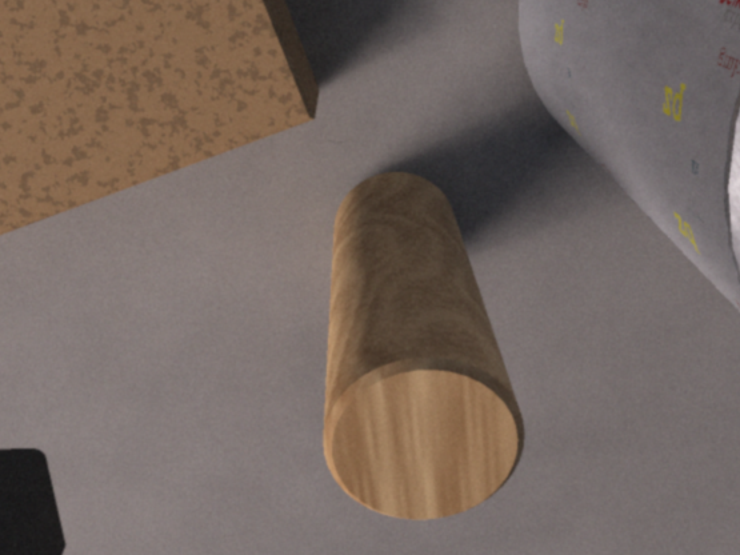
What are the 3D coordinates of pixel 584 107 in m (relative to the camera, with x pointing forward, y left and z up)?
(0.123, -0.035, 0.027)

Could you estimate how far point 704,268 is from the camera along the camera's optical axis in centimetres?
9.5

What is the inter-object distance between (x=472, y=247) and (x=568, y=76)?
0.069 metres

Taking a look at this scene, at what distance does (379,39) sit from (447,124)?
25 mm

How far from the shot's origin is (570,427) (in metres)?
0.218

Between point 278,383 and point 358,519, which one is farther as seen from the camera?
point 358,519

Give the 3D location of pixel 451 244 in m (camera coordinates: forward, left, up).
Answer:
(0.151, -0.016, 0.006)

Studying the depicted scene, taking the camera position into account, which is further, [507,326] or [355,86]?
[507,326]

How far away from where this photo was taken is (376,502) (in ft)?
0.384

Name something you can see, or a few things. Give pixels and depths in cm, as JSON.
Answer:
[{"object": "cylinder", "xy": [412, 359], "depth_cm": 10.7}]

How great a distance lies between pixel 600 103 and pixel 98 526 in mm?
194

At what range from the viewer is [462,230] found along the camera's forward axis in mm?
190

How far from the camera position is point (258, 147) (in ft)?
0.590

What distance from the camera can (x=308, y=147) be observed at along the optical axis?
180mm

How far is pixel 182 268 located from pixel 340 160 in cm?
5.0

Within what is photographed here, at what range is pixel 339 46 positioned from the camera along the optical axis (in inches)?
6.70

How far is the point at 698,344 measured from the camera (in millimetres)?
207
